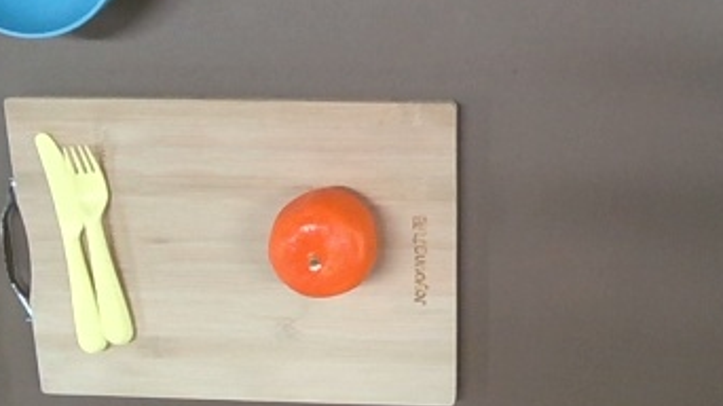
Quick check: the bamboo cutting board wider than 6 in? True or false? True.
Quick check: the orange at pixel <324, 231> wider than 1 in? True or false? True.
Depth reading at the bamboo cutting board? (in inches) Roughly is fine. 24
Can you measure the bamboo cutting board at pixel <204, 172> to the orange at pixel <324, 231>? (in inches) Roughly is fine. 5
